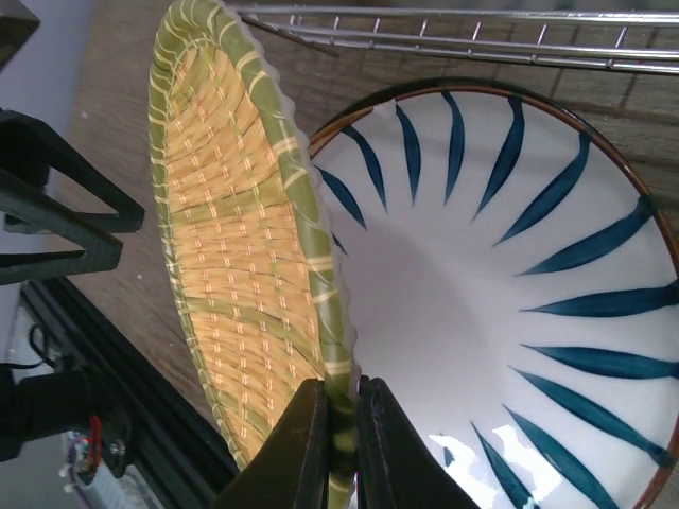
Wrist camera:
Depth comparison of the spot at (615, 178) and the spot at (116, 282): the farther is the spot at (116, 282).
Depth comparison of the spot at (530, 66) and the spot at (209, 133): the farther is the spot at (530, 66).
Depth comparison of the spot at (483, 59) and the spot at (448, 310): the farther is the spot at (483, 59).
Measured point to point, the spot at (483, 59) and the spot at (209, 133) are 0.15 meters apart.
The distance between the lens and the spot at (383, 372) is 0.20 meters.
